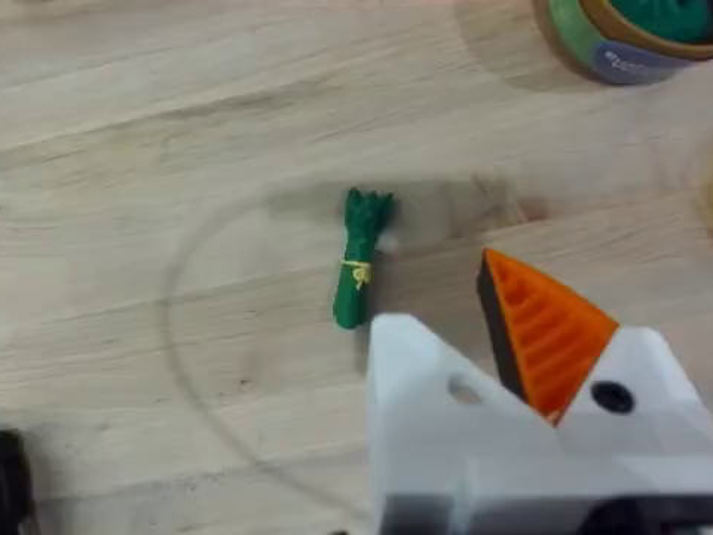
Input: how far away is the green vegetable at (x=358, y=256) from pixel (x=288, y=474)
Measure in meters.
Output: 0.172 meters
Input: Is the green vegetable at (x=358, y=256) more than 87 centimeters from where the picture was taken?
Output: no
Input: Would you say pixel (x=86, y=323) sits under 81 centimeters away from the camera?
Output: yes
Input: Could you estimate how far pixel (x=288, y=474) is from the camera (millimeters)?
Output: 404 millimeters
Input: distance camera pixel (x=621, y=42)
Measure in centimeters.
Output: 34.9 centimeters
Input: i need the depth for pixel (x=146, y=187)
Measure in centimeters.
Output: 42.7 centimeters
